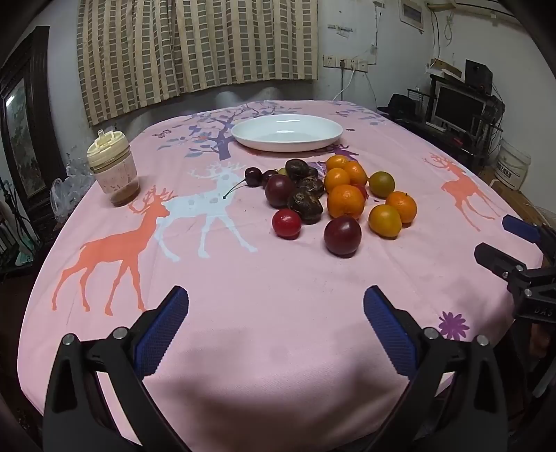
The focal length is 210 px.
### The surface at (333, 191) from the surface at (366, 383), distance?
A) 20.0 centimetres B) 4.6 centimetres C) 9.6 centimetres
A) 20.0 centimetres

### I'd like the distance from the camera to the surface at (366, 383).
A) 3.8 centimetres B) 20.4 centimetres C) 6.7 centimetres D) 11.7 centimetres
D) 11.7 centimetres

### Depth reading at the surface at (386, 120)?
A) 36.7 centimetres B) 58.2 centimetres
B) 58.2 centimetres

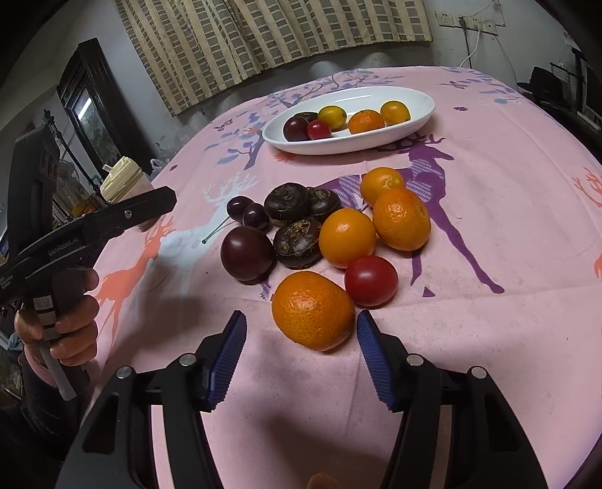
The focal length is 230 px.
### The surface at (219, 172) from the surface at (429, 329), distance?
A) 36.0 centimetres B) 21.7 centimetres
A) 36.0 centimetres

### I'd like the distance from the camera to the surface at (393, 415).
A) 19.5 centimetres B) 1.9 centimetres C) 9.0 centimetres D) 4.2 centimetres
C) 9.0 centimetres

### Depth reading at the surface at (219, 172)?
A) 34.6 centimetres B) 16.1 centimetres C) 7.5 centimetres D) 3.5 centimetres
A) 34.6 centimetres

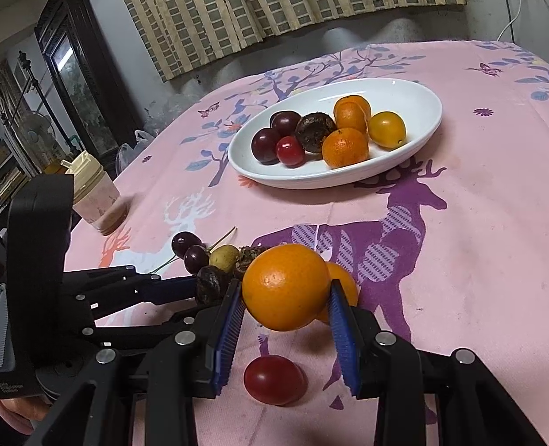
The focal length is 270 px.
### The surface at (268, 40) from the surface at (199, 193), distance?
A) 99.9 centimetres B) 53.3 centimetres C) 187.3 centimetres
A) 99.9 centimetres

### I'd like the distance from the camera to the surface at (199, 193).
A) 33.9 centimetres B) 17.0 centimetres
A) 33.9 centimetres

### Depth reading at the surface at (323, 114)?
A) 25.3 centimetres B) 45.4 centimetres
A) 25.3 centimetres

